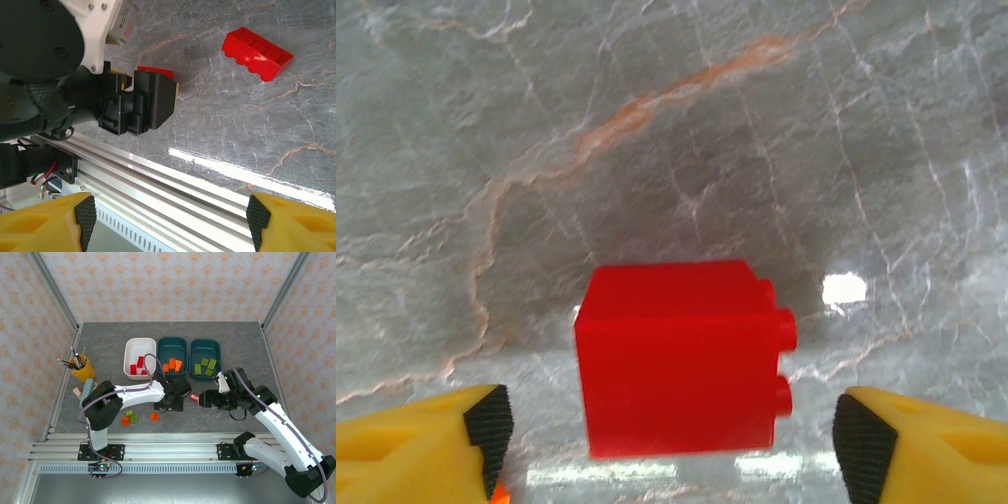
What lateral offset do the fingertips have to make up to be aligned with the red square brick at <677, 357>? Right: 0.1cm.
What depth does the camera see the red square brick at <677, 357> at? About 7.8cm.
